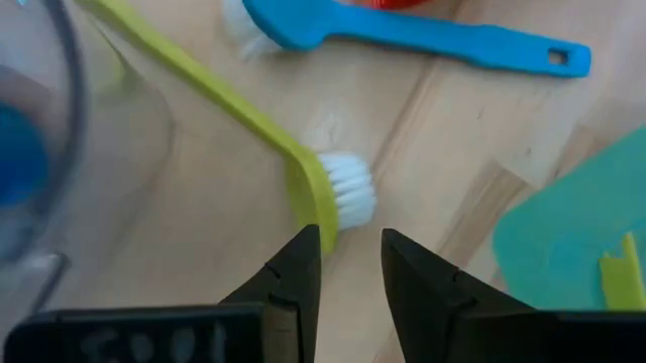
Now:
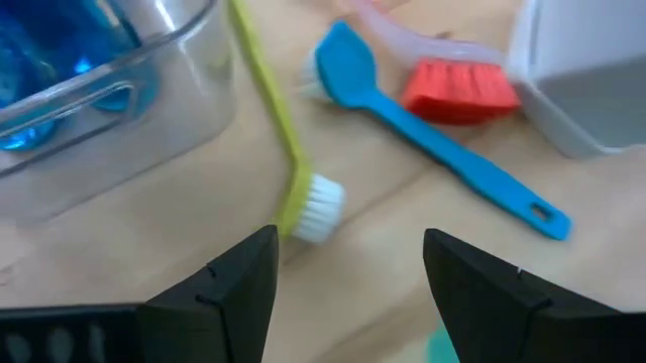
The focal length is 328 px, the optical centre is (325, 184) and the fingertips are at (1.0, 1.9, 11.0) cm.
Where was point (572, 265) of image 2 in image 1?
[595, 100]
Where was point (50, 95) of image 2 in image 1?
out of view
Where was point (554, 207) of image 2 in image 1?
[570, 42]
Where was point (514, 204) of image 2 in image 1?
[529, 62]
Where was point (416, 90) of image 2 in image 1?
out of view
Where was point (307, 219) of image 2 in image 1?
[345, 208]
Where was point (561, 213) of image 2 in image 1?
[580, 45]
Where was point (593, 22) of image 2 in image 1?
out of view
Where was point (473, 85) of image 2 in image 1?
out of view
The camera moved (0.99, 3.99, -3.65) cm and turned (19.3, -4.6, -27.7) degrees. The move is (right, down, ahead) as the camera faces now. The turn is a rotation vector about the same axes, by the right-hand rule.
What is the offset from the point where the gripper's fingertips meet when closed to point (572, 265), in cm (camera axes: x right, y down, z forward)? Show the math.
In image 1: (595, 100)
Lens distortion: small
Corrected for the turn = (595, 100) rotated by (-19.3, 4.6, 27.7) degrees = (636, 363)
Parallax in y = 363 − 265 = 98 px
Pixels from centre = 363 − 184 = 179 px
Depth = (focal length × move down − pixels from centre × move ahead) / parallax = (328 × 3.99 − 179 × (-3.65)) / 98 = (1308.72 − (-653.35)) / 98 = 1962.07 / 98 = 20.0 cm
Right of the camera ≈ 15.3 cm
Down from the camera ≈ 5.0 cm
From the fingertips = (right, down, depth) − fingertips = (15.3, 5.0, 20.0) − (1.0, 1.9, 11.0) = (14.3, 3.1, 9.0) cm
Would closing now pinch that exact spot? no
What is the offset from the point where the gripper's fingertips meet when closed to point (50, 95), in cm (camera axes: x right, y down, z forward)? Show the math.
In image 1: out of view, so can't triangulate
Estimated depth ≈ 17.0 cm
Right of the camera ≈ -14.5 cm
Down from the camera ≈ -4.7 cm
From the fingertips = (right, down, depth) − fingertips = (-14.5, -4.7, 17.0) − (1.0, 1.9, 11.0) = (-15.5, -6.6, 6.0) cm
Would closing now pinch that exact spot? no
